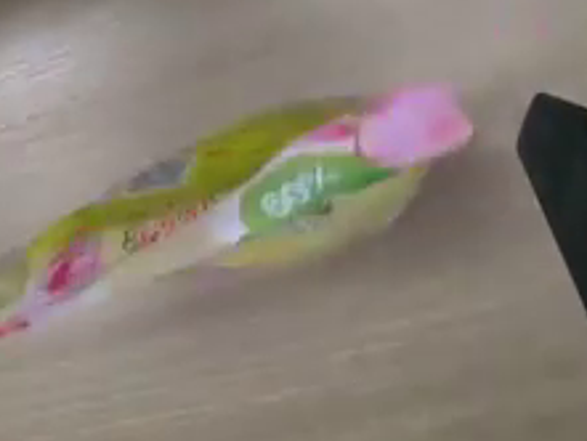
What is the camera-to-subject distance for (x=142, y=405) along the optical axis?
1.433ft

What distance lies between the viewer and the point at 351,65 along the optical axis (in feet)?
1.319

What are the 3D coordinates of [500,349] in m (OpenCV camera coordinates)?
(0.086, 0.055, 0.405)

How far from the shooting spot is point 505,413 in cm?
40.8

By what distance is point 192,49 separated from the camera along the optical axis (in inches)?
16.19

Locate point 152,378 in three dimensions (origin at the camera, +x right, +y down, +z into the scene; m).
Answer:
(-0.071, 0.079, 0.434)

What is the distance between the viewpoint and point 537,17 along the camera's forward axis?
39.1 centimetres

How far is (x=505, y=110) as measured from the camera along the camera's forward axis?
1.298 feet

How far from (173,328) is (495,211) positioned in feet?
0.516

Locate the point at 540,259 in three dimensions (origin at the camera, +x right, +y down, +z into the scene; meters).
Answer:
(0.101, 0.015, 0.400)

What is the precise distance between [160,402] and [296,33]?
19.2 centimetres

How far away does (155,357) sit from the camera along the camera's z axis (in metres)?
0.433

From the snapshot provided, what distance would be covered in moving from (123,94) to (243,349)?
0.450ft

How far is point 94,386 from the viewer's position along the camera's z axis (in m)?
0.440

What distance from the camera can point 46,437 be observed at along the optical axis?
1.470 feet
